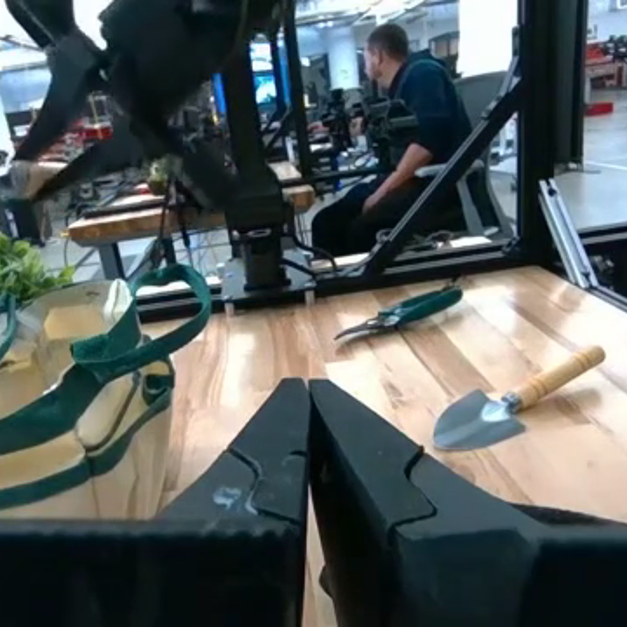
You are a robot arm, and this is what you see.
Sideways, where's the wooden-handled trowel at (479,424) compared to the fingertips?
Right 16.9 cm.
fingertips to the wooden-handled trowel at (479,424), forward component along the gripper's pointing direction only?
30.3 cm.
